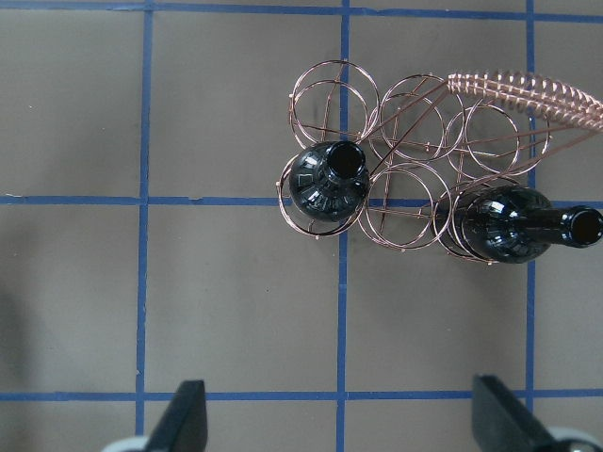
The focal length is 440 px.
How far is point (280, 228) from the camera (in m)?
0.53
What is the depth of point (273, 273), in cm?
53.3
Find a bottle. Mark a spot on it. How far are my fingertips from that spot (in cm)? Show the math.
Where the fingertips would meet: at (336, 386), depth ≈ 16.0 cm
Bottle: at (330, 173), depth ≈ 28.6 cm
Ahead = object depth − fingertip depth = 28.6 − 16.0 = 12.6 cm
Right of the fingertips ≈ 0.4 cm
Down from the fingertips ≈ -9.3 cm
Straight-line distance = √(ahead² + right² + down²) = √(12.6² + 0.4² + (-9.3)²) = 15.7 cm
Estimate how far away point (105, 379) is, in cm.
52.5
